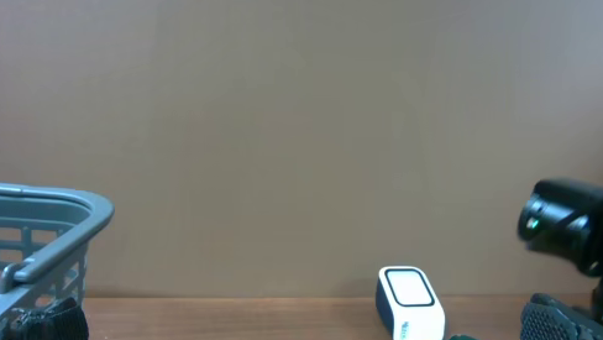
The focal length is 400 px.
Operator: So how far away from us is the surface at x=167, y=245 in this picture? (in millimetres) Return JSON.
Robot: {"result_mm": 700}
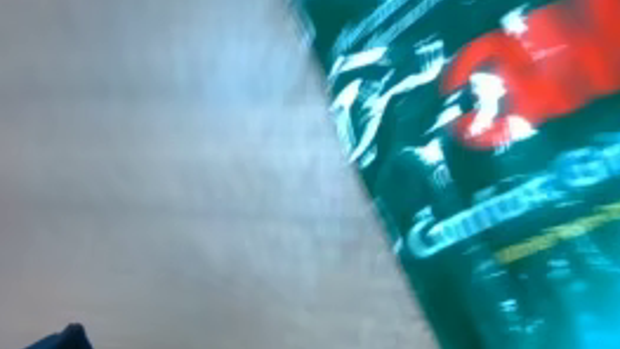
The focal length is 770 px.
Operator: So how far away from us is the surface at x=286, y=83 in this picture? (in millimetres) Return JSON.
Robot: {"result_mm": 258}
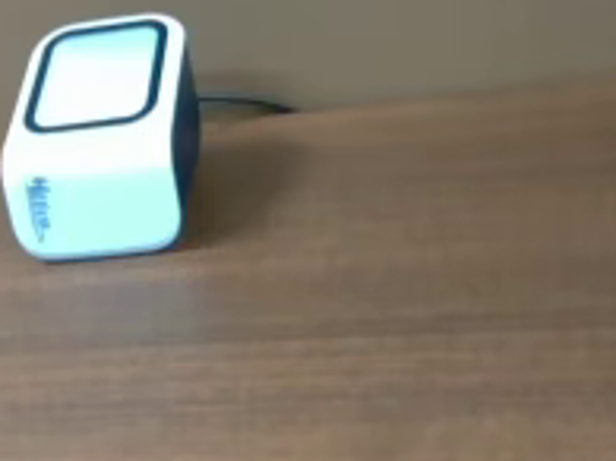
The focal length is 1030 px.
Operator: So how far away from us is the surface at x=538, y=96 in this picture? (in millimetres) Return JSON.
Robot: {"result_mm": 603}
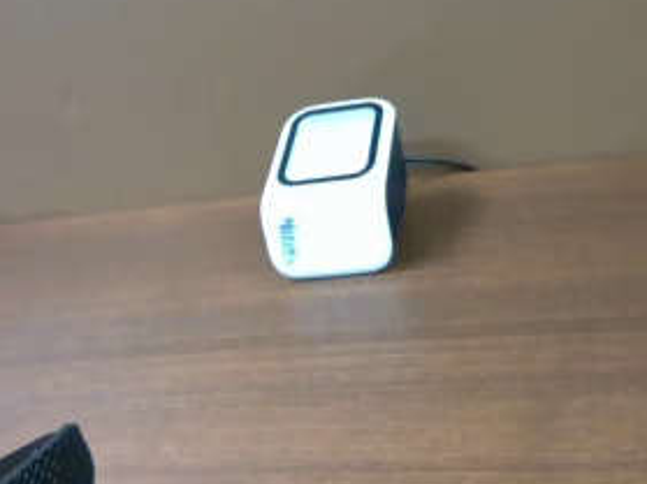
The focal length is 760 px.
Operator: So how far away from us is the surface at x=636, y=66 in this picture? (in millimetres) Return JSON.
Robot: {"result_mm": 542}
